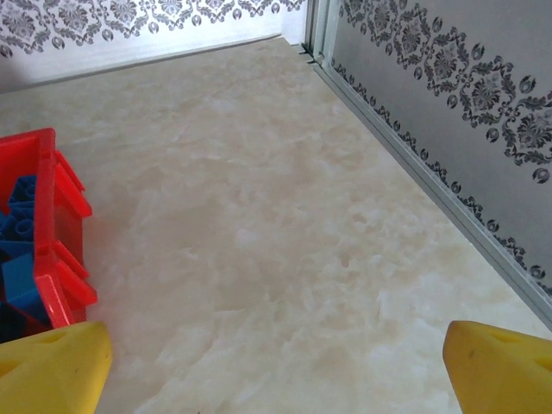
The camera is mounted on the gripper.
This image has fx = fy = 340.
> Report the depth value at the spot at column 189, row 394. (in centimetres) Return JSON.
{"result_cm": 23.0}
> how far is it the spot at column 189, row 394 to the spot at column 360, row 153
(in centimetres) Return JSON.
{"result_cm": 28.3}
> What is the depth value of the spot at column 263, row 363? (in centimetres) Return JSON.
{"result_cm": 24.3}
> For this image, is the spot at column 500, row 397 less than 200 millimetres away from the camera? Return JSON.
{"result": true}
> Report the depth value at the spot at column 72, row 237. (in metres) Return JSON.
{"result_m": 0.275}
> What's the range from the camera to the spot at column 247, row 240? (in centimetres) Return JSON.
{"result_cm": 30.5}
